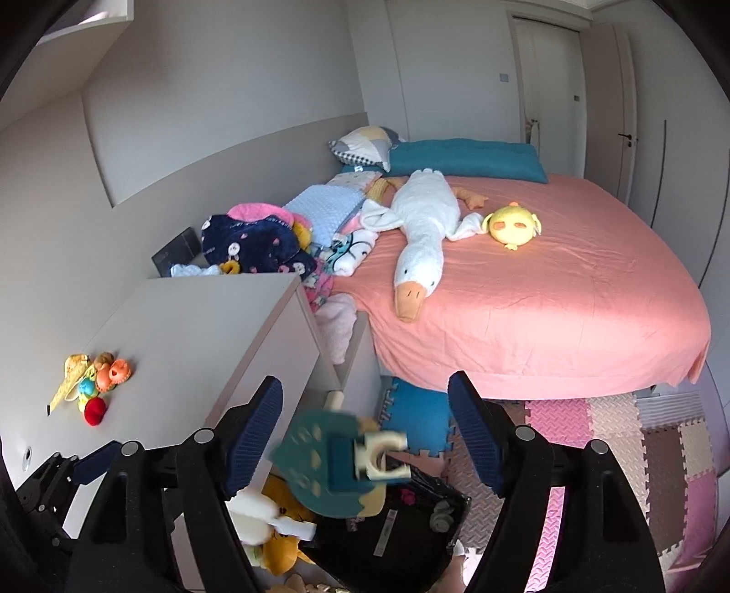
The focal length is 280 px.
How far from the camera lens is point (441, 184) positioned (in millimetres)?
1067

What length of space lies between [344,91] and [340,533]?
8.871 ft

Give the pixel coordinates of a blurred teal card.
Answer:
[336,461]

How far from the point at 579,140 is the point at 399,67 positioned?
266.8 cm

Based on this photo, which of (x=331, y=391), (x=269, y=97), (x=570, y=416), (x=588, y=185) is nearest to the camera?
(x=331, y=391)

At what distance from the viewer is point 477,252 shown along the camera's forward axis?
2.961 feet

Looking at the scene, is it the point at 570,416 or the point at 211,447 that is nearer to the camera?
the point at 211,447

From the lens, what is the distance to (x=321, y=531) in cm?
54.6

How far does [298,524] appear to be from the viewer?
0.180 meters

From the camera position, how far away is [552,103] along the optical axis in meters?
2.384

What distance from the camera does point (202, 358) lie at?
12.62 inches

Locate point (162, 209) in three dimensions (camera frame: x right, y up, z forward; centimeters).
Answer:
(-56.6, 27.3, 59.7)

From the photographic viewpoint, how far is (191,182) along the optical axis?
0.685 metres

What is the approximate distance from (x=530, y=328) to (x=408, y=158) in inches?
55.20

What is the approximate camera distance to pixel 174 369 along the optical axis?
1.020 ft

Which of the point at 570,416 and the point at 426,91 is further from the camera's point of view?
the point at 426,91

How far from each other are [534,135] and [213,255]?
4.152 metres

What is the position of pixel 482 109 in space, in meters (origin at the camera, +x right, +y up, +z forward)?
(1.148, 1.926, 2.064)
